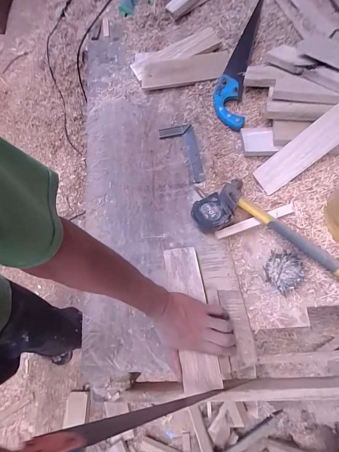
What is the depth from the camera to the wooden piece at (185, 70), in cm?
74.4
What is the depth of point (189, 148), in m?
0.67
